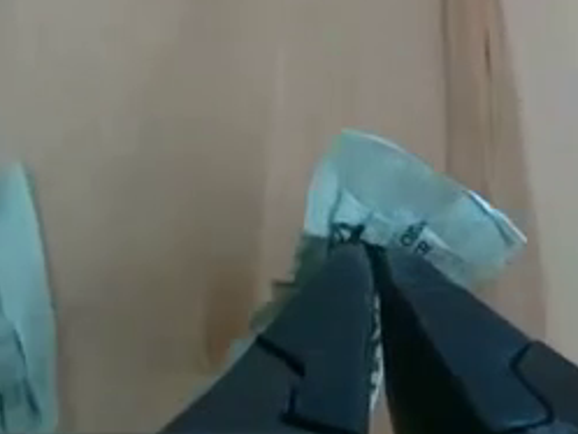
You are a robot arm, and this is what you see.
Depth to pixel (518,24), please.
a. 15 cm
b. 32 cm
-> a. 15 cm
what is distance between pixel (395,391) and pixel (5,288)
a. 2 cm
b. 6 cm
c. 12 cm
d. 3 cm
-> b. 6 cm
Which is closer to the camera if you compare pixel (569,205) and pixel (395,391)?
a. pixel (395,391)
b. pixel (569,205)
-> a. pixel (395,391)
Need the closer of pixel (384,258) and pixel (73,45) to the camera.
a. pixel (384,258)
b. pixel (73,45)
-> a. pixel (384,258)
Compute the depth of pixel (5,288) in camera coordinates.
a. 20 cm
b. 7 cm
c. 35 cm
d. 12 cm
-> d. 12 cm
